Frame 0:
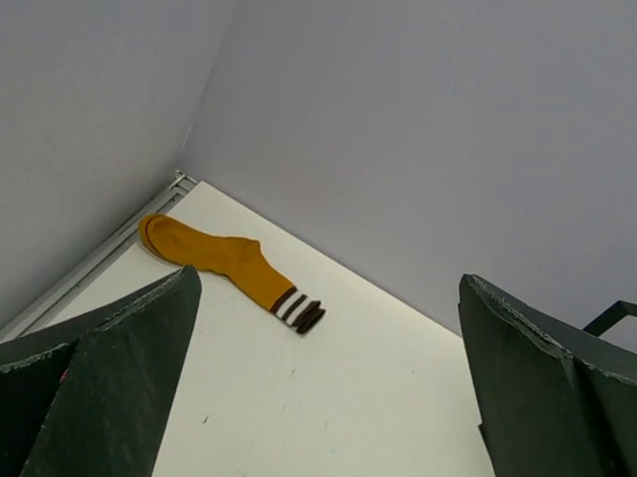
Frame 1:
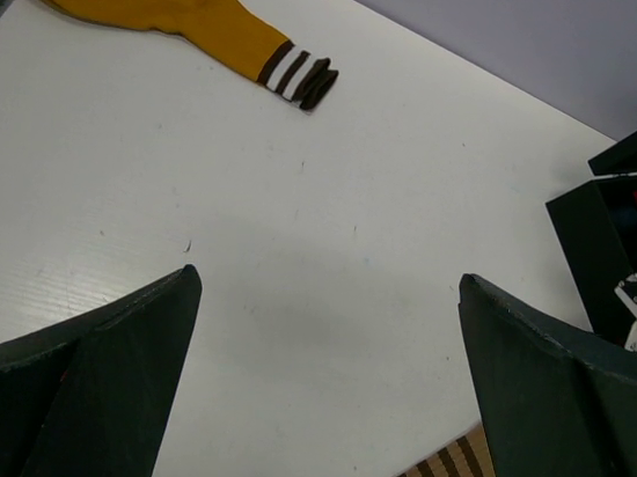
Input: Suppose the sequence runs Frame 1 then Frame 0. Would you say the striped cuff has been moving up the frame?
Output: no
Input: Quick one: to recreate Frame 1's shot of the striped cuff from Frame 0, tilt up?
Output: no
